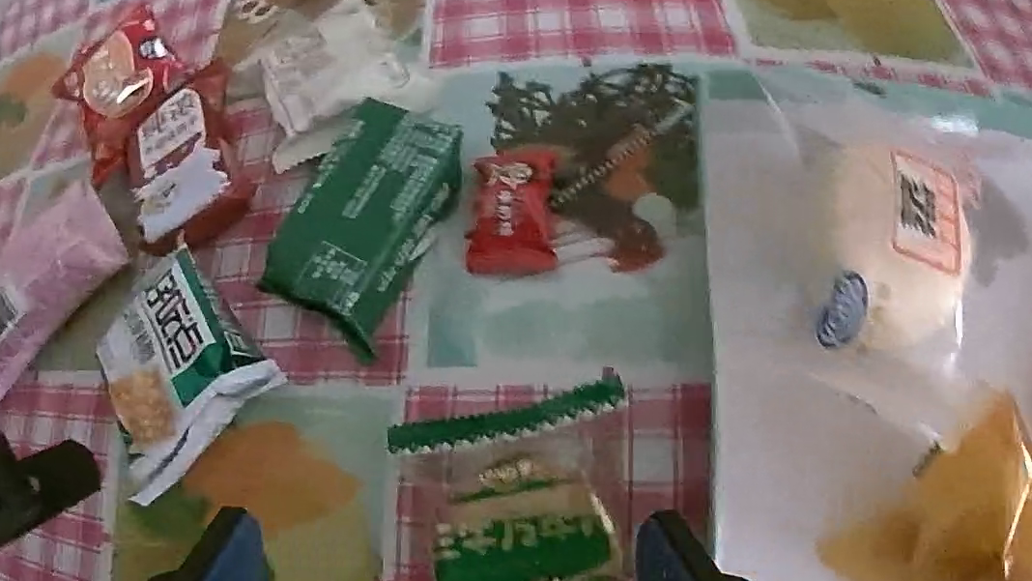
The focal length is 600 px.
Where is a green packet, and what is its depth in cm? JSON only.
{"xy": [344, 254], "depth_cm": 17.3}
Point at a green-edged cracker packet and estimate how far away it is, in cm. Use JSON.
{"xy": [178, 359], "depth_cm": 17.8}
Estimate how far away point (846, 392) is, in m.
0.13
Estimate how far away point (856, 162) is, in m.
0.12
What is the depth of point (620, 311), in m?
0.17
